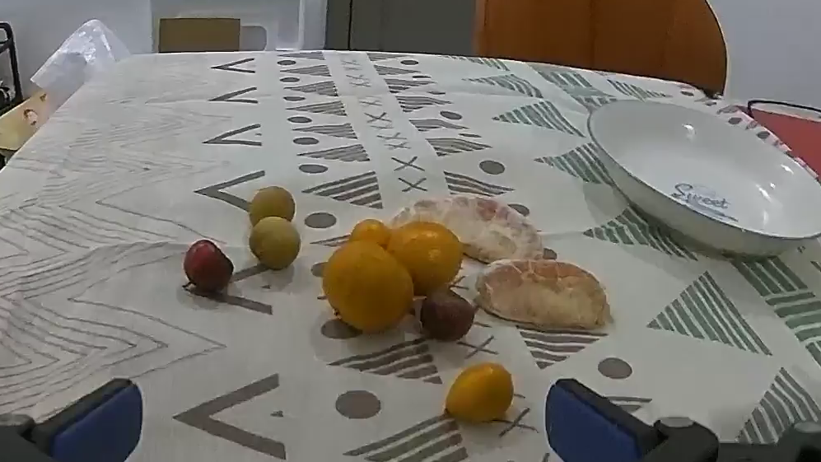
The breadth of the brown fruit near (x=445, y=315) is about 1 inch.
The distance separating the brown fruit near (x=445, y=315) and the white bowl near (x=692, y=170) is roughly 12 inches.
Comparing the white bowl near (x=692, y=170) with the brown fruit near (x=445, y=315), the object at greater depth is the white bowl.
